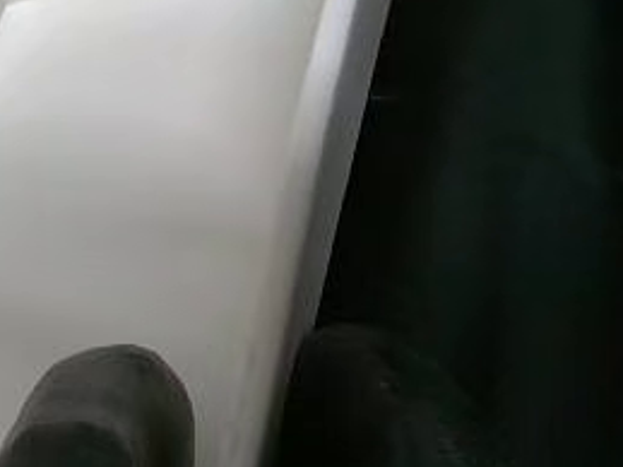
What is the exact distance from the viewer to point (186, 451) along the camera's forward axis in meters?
0.086

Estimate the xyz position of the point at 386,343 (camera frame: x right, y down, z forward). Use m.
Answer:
(0.006, 0.009, 0.085)

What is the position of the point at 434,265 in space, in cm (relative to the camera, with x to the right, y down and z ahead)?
(1.5, 0.4, 12.9)

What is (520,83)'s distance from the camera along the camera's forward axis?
0.147 m

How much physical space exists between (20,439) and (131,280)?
6.1 cm

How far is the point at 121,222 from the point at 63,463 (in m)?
0.076

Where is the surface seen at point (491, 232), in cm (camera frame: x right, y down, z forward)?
(2.2, 0.0, 13.1)

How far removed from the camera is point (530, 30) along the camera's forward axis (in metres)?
0.153

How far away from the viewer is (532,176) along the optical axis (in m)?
0.136

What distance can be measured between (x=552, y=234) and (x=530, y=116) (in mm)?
21

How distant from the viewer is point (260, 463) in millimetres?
76

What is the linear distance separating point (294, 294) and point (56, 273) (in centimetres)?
6.6

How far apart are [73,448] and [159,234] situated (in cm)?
6.9

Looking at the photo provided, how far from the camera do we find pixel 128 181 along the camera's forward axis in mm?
144

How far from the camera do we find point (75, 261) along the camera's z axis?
137 millimetres

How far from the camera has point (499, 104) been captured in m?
0.145

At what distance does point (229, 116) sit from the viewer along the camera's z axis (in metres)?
0.144
